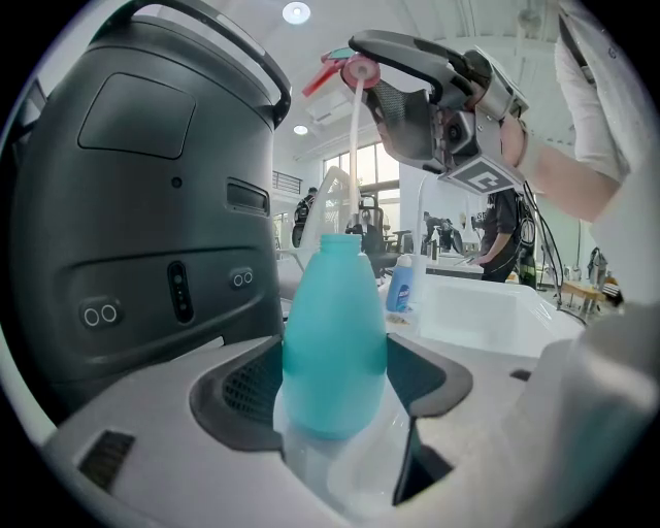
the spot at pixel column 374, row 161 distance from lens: 466.4 centimetres.
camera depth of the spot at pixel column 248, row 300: 28.5 centimetres.
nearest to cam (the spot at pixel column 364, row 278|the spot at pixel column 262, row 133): The spot at pixel column 364, row 278.
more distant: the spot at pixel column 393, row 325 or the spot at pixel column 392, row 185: The spot at pixel column 392, row 185.
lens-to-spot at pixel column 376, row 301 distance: 8.3 centimetres.
